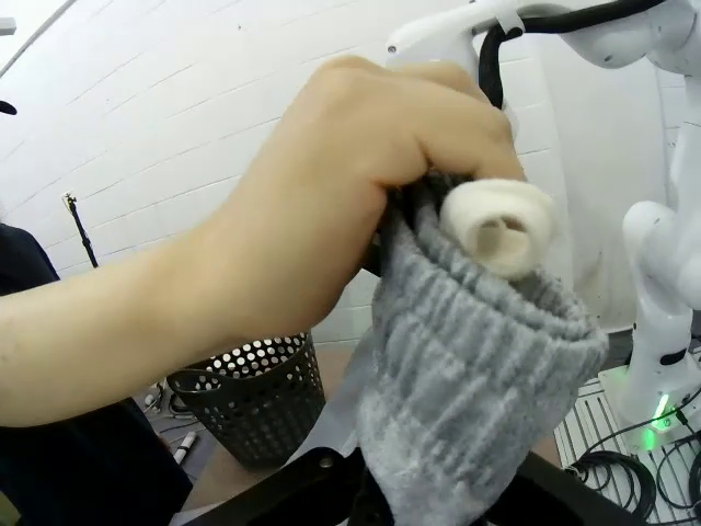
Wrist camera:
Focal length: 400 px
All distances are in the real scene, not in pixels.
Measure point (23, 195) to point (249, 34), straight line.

1.94 meters

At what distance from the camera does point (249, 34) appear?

1.49 meters

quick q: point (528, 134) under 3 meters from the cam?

Yep

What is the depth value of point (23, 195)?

2.02 meters

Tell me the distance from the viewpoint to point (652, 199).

1.41 meters

